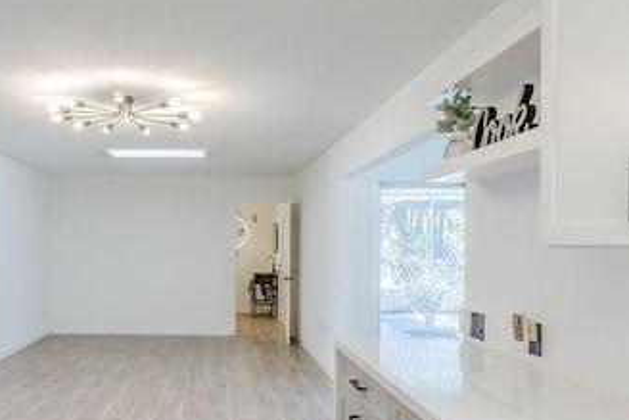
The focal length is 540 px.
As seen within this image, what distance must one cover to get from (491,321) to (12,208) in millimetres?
5761

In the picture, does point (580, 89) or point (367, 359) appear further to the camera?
point (367, 359)

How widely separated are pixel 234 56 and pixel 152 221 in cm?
548

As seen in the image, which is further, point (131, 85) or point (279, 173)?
point (279, 173)

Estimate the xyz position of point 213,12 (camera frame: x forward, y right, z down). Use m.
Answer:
(2.45, -0.47, -0.89)

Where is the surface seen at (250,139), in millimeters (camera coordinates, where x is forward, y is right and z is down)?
(5425, -677, -702)

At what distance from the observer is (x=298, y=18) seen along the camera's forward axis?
2.60 meters

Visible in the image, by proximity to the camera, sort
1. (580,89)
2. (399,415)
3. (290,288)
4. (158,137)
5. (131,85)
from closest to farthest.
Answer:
(580,89)
(399,415)
(131,85)
(158,137)
(290,288)

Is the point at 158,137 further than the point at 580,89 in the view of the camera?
Yes

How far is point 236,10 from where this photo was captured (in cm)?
245

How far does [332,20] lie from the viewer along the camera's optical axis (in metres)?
2.66

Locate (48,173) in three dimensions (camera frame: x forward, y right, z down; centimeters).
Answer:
(746, -397, -56)

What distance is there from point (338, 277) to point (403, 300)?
707mm

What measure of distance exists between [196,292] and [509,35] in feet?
22.2

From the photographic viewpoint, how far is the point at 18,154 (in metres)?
5.88

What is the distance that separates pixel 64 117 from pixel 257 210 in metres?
8.11

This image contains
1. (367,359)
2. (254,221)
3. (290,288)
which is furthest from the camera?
(254,221)

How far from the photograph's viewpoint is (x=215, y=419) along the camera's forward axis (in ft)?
13.6

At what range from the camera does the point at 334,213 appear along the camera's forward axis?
5884 millimetres

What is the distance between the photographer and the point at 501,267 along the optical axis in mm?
2680

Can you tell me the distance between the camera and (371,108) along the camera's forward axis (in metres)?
4.40

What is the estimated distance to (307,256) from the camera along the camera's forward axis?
7.61 metres

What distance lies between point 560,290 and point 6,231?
5918 millimetres
